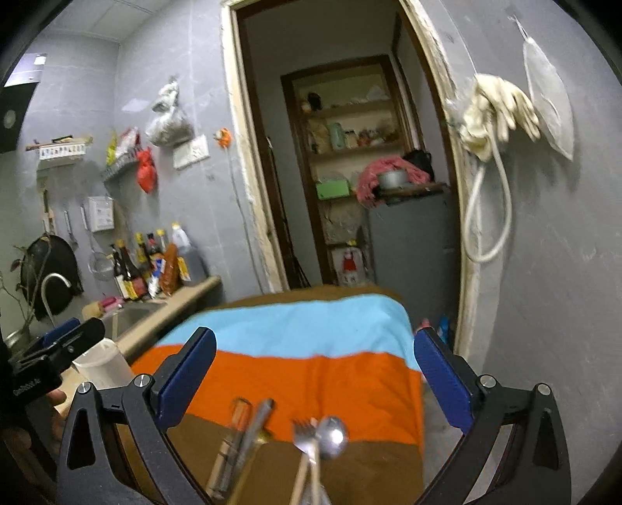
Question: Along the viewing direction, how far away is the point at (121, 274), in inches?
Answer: 30.6 in.

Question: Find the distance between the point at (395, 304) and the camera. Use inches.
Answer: 17.8 in.

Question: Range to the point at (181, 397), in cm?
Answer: 6.7 cm.

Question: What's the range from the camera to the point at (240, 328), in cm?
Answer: 46.6 cm.

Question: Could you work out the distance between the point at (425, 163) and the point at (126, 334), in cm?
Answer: 186.0 cm.

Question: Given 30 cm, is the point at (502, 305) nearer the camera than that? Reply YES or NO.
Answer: NO.

